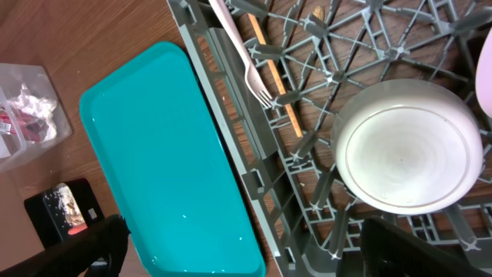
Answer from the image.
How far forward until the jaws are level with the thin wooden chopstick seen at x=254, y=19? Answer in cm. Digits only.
23.6

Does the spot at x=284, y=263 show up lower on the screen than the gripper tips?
yes

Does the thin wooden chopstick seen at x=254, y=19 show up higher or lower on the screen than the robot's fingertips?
higher

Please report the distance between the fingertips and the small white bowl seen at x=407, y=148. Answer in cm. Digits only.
15.7

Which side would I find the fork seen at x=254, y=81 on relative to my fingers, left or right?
right

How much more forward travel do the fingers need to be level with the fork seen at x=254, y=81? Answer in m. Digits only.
0.232

